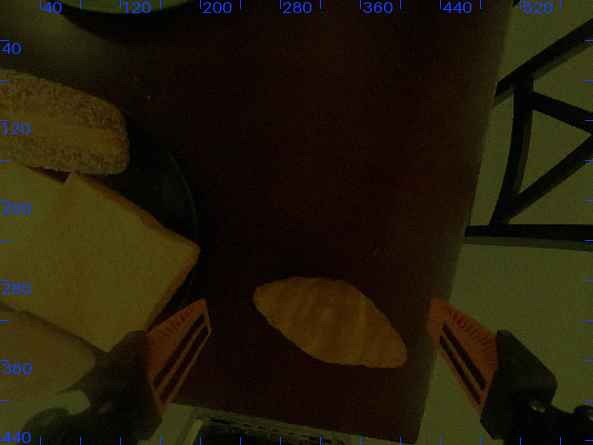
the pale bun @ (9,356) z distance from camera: 19.4 cm
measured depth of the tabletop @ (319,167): 26.6 cm
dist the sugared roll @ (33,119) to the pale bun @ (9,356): 16.2 cm
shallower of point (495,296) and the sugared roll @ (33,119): The sugared roll @ (33,119)
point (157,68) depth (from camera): 27.3 cm
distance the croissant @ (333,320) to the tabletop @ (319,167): 13.8 cm
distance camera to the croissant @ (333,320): 21.1 cm
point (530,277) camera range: 95.3 cm
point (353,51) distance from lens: 27.5 cm
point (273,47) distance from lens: 27.5 cm
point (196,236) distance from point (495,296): 110.3 cm
